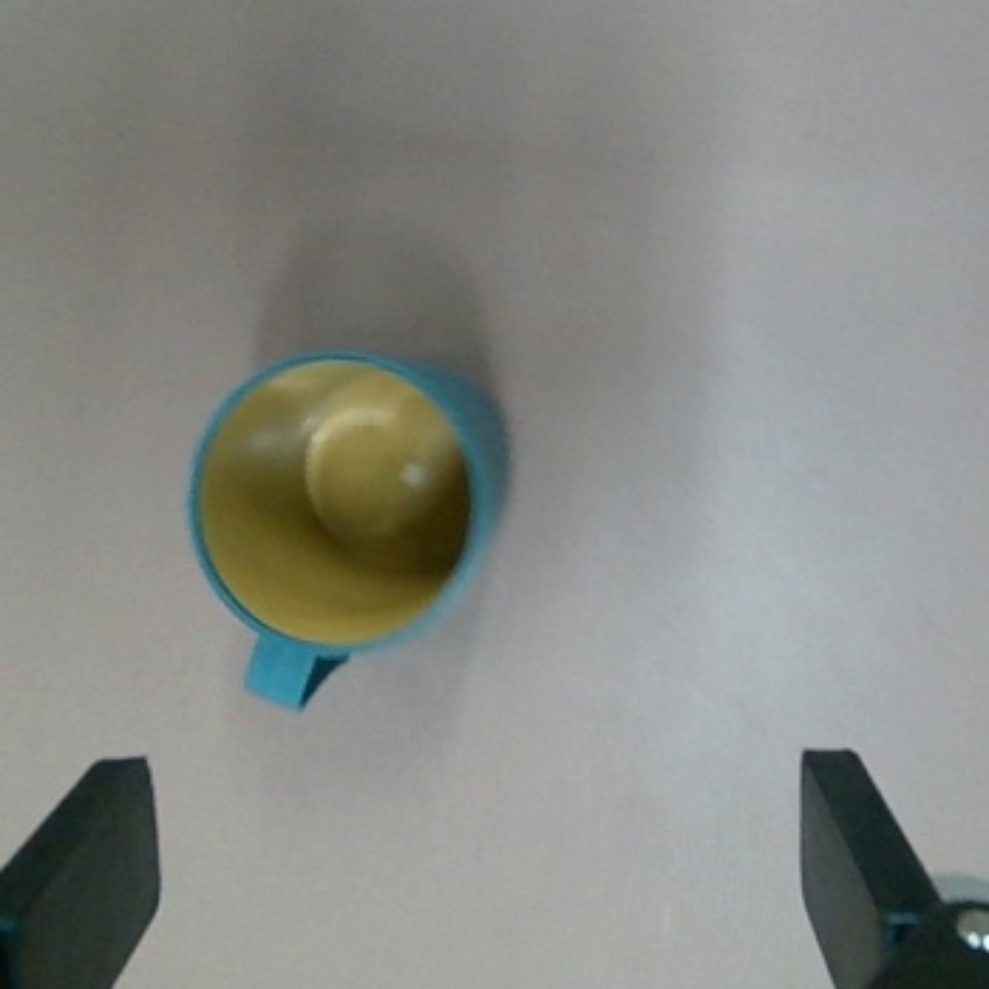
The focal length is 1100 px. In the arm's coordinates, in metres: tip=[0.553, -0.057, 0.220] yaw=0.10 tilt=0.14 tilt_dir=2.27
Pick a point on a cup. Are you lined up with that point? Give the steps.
Cup: pixel (344, 505)
Where the gripper would land: (564, 543)
Offset right in the image: about -0.077 m
Offset up in the image: about 0.014 m
Image right, in the arm's axes = (cos(yaw), sin(yaw)) = (cos(0.10), sin(0.10)) = (0.995, 0.100)
Image up, in the arm's axes = (-sin(yaw), cos(yaw)) = (-0.100, 0.995)
Move = offset right * image right + offset up * image up = -0.077 * (0.995, 0.100) + 0.014 * (-0.100, 0.995) = (-0.078, 0.006) m
Goal = tip + move = (0.553, -0.057) + (-0.078, 0.006) = (0.475, -0.051) m
Length of the move = sqrt((-0.078)^2 + 0.006^2) = 0.078 m
Lined up (within 0.02 m)? 0.078 >= 0.02, so no
